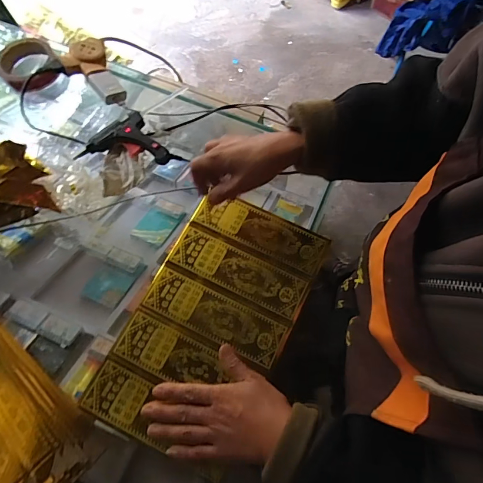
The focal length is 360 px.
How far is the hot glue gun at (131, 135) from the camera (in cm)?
58.3
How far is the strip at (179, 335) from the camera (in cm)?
47.2
